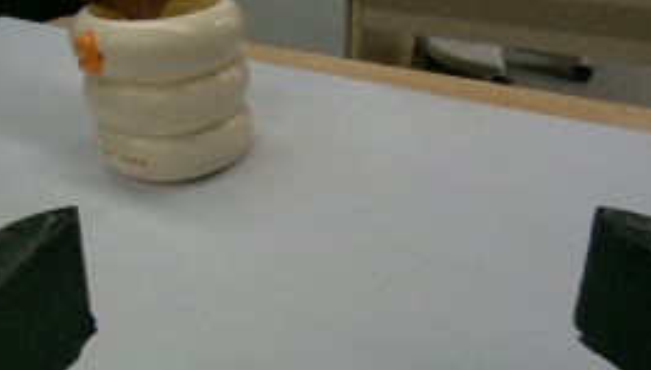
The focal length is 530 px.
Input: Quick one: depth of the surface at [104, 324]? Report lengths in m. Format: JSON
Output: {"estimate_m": 0.230}
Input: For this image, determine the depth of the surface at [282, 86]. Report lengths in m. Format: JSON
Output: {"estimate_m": 0.451}
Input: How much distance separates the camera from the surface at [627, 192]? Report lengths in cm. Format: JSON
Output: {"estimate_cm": 32.2}
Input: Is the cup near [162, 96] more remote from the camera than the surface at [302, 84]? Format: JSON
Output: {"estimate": false}
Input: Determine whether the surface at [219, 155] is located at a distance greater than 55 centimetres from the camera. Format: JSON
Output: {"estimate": false}
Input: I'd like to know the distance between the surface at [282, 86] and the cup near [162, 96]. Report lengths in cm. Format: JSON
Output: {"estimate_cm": 17.2}
